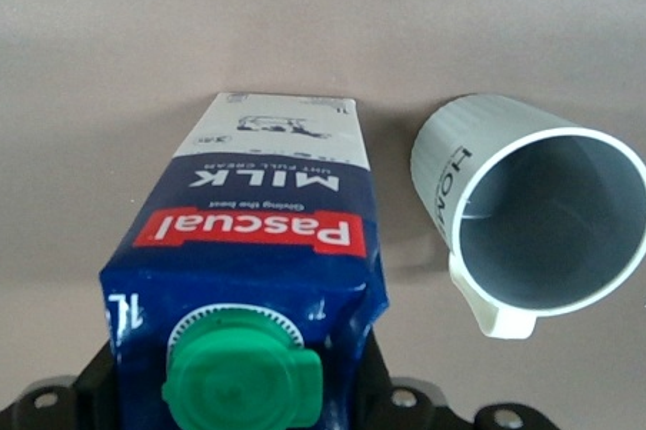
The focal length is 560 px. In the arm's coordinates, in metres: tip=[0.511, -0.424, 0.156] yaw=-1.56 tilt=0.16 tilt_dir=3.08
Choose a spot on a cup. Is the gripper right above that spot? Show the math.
Cup: at (539, 202)
Going straight down, the gripper lands at: (244, 368)
Offset right in the picture ≈ 0.148 m
Offset up in the picture ≈ 0.003 m
Picture right, in the arm's axes = (cos(yaw), sin(yaw)) = (cos(-1.56), sin(-1.56)) = (0.011, -1.000)
Picture up, in the arm's axes = (-sin(yaw), cos(yaw)) = (1.000, 0.011)
Move = offset right × picture right + offset up × picture up = 0.148 × (0.011, -1.000) + 0.003 × (1.000, 0.011) = (0.005, -0.148) m
New position = tip + move = (0.511, -0.424) + (0.005, -0.148) = (0.516, -0.572) m
Length of the move = √(0.005² + (-0.148)²) = 0.148 m
Lined up (within 0.02 m)? 0.148 ≥ 0.02, so no
